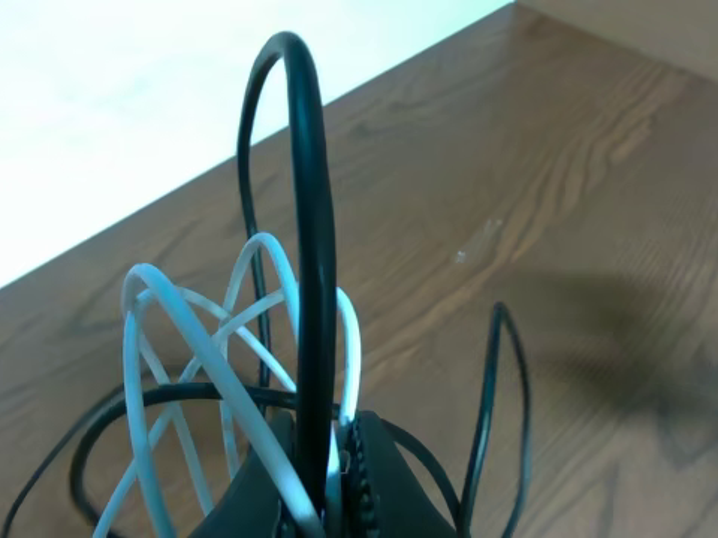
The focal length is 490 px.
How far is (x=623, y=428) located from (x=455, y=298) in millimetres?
182

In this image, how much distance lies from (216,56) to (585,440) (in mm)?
524

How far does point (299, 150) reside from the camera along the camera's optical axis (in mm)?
68

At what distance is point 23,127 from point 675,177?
0.724 metres

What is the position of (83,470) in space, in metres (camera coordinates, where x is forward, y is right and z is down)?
(0.386, -0.228, 0.166)

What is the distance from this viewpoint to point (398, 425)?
0.418m

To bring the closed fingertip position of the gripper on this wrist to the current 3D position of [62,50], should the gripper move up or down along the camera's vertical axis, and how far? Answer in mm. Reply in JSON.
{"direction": "up", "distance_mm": 227}

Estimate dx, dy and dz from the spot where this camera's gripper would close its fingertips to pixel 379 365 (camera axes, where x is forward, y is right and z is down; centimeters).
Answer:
(35.7, 2.5, 5.5)

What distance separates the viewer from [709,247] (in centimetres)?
55.1

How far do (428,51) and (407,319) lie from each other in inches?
20.34

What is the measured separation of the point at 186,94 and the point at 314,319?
529mm

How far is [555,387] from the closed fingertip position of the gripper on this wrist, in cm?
40.1

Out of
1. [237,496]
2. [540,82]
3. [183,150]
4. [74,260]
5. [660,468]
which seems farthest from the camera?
[540,82]

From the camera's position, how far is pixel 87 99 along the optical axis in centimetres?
44.8

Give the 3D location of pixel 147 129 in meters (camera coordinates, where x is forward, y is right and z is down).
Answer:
(0.511, -0.229, -0.151)

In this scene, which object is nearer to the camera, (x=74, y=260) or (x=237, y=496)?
(x=237, y=496)

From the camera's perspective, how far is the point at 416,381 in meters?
0.443

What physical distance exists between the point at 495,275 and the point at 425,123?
26.8 cm

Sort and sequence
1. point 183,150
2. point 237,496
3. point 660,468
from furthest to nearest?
point 183,150, point 660,468, point 237,496

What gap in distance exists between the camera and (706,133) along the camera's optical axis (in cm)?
67.5

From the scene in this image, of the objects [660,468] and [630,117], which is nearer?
[660,468]

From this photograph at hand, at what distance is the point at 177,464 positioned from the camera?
392mm

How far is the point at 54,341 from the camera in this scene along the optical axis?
45.5 cm

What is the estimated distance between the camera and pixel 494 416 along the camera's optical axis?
42.6cm

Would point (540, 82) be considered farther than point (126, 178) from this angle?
Yes

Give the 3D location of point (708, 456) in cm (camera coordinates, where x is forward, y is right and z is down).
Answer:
(41.3, 28.6, 15.4)

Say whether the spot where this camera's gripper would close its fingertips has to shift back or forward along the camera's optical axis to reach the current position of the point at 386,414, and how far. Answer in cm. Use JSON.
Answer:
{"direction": "forward", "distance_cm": 32.9}
